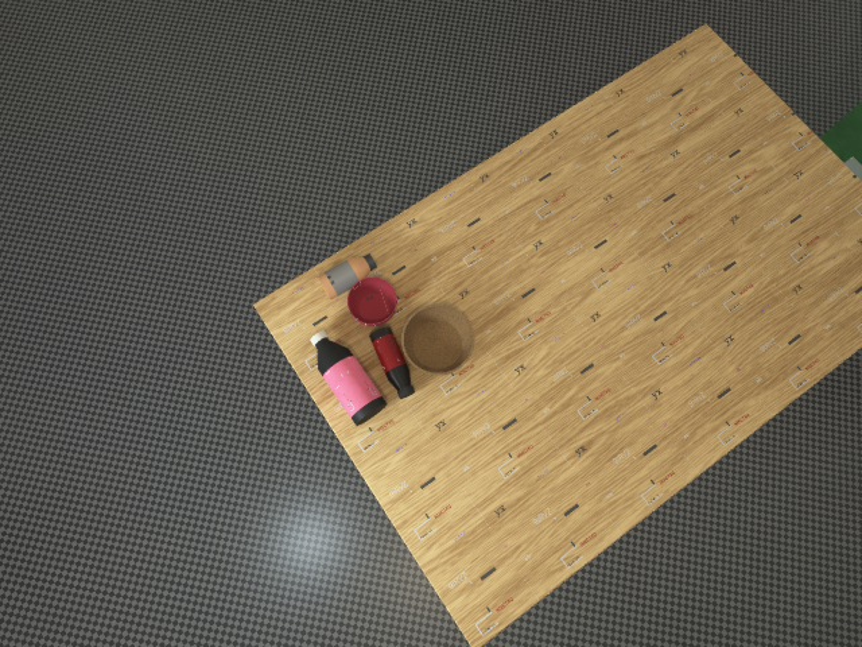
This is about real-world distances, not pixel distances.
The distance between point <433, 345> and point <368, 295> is 0.155 meters.
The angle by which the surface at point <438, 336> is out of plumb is 90°.
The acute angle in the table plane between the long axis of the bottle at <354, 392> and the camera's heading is 38°.
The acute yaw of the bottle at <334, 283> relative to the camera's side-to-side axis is 32°.
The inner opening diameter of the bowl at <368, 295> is 0.087 meters.
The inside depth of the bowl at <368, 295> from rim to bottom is 0.042 meters.
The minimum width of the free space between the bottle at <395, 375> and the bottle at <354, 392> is 0.024 meters.
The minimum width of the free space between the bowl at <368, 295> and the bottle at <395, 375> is 0.008 meters.
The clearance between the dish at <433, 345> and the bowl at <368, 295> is 0.028 meters.
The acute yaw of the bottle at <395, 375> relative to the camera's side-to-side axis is 66°.
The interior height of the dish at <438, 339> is 0.039 meters.
